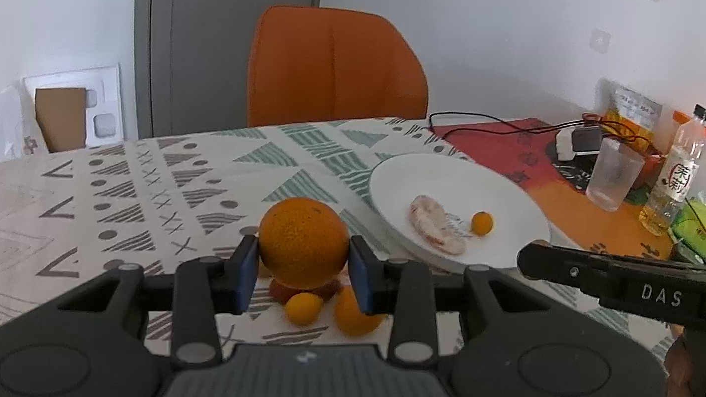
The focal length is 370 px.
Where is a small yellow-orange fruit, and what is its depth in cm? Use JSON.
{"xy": [303, 309], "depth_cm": 24.7}
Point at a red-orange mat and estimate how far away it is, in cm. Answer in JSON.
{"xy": [534, 152], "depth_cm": 62.2}
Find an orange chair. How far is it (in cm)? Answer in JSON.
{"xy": [334, 68], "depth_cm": 86.3}
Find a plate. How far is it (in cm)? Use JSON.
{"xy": [434, 177], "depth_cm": 42.9}
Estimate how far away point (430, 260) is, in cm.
30.1
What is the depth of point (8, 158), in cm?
111.4
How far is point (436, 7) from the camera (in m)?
1.125
